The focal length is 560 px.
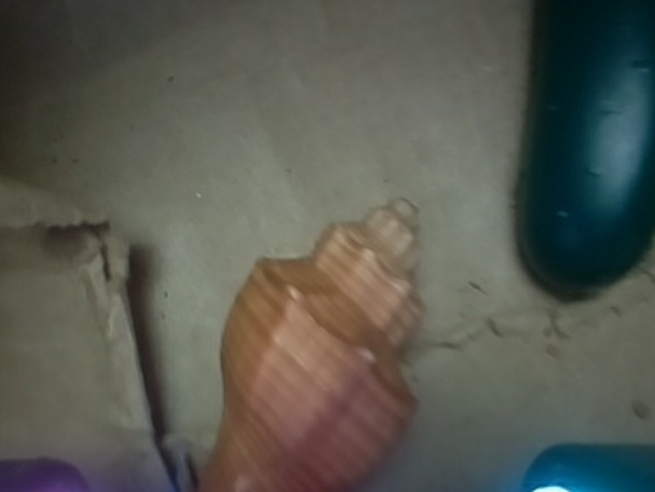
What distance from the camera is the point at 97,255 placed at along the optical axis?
0.318 feet

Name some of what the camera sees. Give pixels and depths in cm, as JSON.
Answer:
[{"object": "shell", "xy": [319, 379], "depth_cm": 8.4}]

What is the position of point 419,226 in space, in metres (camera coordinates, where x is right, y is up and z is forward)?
(0.018, 0.004, 0.109)

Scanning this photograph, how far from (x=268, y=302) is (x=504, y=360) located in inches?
1.95

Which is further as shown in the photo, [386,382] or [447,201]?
[447,201]

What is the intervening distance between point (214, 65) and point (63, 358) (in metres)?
0.061

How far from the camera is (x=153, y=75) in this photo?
10.6cm

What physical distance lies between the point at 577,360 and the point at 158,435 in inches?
3.19

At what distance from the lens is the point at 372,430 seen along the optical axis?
0.085 metres

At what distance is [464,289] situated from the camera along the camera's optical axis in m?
0.108

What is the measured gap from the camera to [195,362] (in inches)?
3.89

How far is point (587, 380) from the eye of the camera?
0.109 m

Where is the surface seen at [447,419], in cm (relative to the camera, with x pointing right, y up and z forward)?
(2.3, -3.3, 10.4)

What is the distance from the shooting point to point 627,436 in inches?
4.25

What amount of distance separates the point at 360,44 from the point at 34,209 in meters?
0.067

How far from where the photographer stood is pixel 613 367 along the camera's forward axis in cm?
11.0

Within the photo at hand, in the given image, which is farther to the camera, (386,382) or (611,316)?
(611,316)
